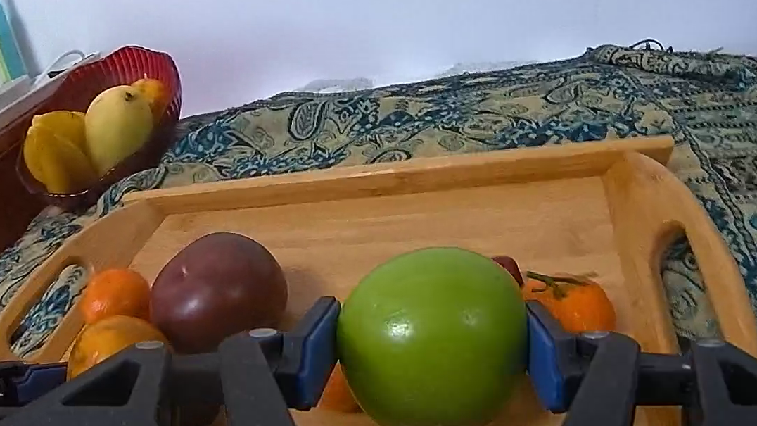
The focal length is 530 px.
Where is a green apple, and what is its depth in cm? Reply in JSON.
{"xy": [430, 331], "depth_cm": 11.3}
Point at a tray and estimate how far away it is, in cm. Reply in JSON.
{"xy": [603, 211], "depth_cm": 25.7}
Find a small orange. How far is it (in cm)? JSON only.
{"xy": [118, 291], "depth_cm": 22.6}
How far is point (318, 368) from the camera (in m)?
0.106
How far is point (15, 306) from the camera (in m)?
0.229
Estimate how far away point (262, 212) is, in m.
0.324
